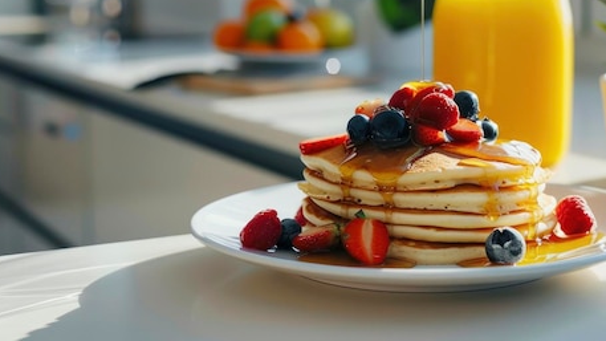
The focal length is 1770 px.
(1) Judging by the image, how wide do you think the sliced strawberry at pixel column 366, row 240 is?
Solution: 2.6 cm
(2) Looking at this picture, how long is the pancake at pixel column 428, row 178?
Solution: 14.9 cm
